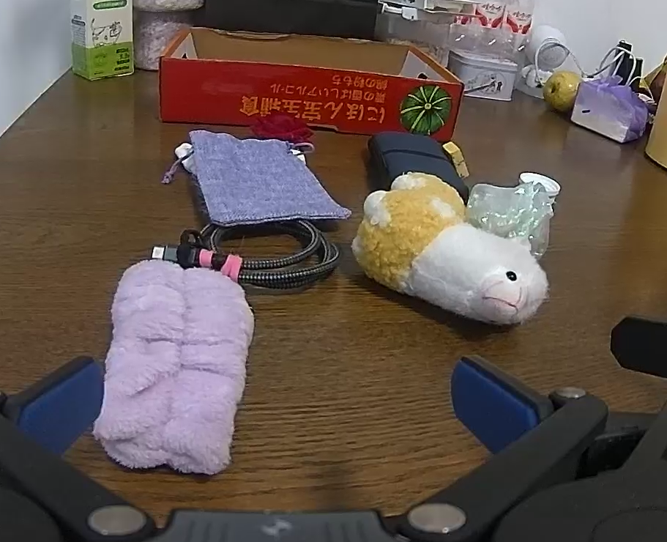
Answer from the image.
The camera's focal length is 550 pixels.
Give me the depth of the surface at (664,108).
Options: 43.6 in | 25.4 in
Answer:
25.4 in
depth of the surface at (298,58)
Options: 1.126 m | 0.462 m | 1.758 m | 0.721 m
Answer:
0.721 m
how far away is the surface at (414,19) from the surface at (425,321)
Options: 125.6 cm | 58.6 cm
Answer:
58.6 cm
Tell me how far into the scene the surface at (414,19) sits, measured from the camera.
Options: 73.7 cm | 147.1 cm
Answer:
73.7 cm
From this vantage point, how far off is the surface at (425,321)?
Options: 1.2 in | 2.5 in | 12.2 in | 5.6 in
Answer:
12.2 in
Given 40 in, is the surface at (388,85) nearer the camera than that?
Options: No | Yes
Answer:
Yes
